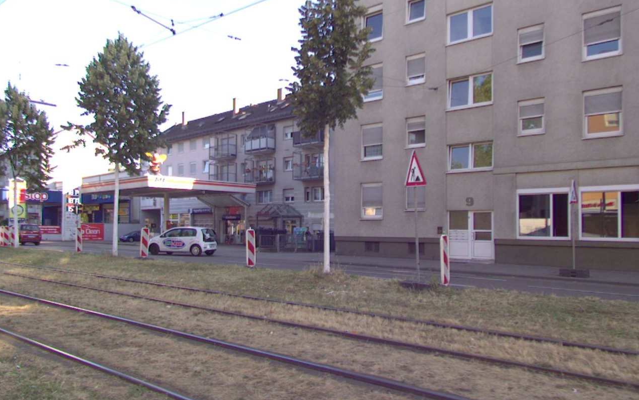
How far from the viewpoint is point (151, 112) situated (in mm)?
18560

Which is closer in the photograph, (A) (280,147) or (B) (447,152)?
(B) (447,152)

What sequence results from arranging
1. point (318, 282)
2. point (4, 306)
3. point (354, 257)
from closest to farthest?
point (4, 306) → point (318, 282) → point (354, 257)

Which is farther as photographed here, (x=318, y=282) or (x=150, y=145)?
(x=150, y=145)

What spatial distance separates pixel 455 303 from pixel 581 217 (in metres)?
11.2

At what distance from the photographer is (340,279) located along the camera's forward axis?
12.0m

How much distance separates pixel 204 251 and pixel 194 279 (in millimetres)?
11449

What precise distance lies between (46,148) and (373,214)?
16584mm

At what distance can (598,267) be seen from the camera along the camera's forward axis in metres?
17.8

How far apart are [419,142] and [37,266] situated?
1634cm

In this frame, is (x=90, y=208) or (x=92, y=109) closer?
(x=92, y=109)

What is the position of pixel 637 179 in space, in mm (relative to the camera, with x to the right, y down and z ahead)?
(10528, -666, 17208)

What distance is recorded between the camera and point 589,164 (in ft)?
59.1

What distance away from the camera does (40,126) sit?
2432cm

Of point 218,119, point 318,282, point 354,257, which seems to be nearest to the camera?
point 318,282

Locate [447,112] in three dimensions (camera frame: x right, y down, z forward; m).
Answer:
(5.37, -3.59, 21.50)

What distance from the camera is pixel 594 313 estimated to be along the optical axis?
329 inches

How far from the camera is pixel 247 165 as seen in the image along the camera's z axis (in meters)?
50.7

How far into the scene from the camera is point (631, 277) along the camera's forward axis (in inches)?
644

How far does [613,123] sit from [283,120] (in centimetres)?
3021

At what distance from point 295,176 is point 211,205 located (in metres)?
11.6

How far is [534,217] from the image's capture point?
21.3 meters

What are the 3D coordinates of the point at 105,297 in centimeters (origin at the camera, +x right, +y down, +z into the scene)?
(-450, 199, 1025)
